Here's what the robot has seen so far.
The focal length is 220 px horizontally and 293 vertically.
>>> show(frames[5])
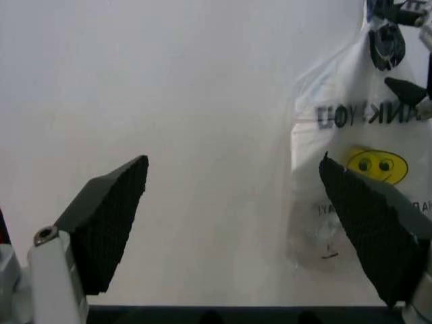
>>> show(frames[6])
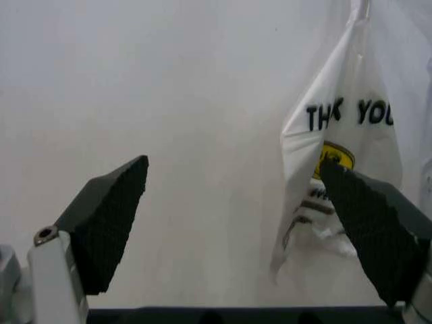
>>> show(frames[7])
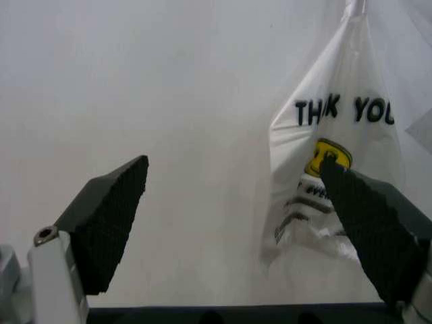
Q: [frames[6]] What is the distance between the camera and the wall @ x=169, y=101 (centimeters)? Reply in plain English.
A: Around 40.9 cm.
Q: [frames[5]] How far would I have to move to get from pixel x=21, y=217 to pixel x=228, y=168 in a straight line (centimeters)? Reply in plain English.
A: It's about 47.7 cm.
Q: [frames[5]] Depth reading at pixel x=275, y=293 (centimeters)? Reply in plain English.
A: Maybe 55.5 cm.
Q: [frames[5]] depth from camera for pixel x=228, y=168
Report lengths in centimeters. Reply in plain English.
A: It's roughly 46.7 cm from the lens.
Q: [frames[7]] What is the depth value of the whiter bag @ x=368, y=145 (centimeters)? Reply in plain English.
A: Close to 43.1 cm.
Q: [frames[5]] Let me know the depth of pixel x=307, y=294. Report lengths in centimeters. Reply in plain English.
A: It's 55.8 cm away.
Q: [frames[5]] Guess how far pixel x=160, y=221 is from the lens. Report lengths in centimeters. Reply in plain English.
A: 49.9 cm.
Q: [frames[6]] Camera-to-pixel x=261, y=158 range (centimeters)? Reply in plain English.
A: Its depth is about 45.5 cm.
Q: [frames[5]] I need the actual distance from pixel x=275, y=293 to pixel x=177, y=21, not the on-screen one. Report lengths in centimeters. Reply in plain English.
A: Approximately 51.7 cm.
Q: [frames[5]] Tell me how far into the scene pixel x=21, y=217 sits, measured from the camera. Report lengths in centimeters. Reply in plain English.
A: 49.3 cm or so.
